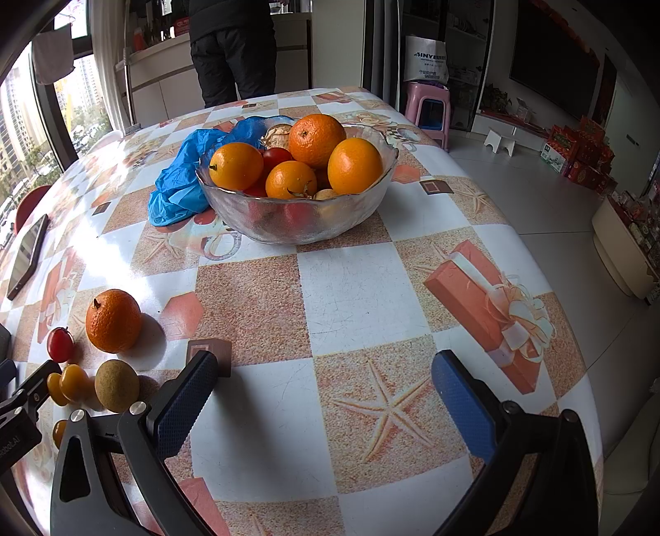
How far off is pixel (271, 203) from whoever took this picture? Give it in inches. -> Roughly 4.2 inches.
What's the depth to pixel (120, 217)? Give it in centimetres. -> Depth: 18.5 centimetres.
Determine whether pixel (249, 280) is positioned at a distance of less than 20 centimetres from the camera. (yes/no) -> yes
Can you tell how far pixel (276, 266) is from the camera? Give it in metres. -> It's 0.147 metres away.
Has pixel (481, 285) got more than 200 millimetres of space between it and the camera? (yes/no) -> no
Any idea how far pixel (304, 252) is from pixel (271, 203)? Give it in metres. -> About 0.051 metres apart.
